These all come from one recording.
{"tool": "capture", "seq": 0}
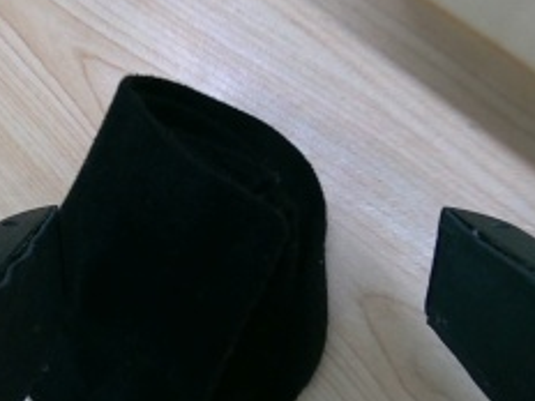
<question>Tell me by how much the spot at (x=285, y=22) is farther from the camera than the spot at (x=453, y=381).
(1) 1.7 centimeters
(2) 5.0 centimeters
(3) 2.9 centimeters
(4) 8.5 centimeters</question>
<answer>3</answer>
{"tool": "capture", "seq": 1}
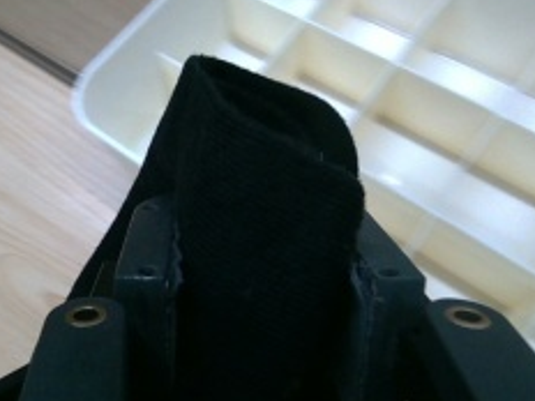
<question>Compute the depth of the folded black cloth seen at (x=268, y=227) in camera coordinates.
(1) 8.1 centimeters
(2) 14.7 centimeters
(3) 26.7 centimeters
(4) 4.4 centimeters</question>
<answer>1</answer>
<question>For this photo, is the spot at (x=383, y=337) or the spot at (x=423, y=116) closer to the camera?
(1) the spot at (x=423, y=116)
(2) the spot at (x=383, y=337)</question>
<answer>2</answer>
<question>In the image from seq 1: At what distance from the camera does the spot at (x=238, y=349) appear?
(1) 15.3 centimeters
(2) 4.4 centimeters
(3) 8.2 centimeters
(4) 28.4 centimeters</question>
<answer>3</answer>
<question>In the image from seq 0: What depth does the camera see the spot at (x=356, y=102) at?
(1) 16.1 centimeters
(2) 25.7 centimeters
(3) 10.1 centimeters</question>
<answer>1</answer>
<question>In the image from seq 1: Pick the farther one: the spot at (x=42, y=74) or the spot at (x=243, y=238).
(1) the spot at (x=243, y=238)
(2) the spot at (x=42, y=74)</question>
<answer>2</answer>
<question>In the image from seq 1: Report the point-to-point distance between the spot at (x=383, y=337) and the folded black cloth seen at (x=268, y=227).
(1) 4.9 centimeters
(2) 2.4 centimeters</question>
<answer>2</answer>
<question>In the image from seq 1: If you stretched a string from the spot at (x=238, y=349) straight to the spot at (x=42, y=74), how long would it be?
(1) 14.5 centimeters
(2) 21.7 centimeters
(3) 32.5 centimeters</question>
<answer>3</answer>
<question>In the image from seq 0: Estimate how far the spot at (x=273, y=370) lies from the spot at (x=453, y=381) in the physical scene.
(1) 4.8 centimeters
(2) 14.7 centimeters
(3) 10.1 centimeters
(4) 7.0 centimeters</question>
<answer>1</answer>
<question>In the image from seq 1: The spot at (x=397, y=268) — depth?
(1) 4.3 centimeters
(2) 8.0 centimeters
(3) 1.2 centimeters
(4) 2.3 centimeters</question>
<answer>2</answer>
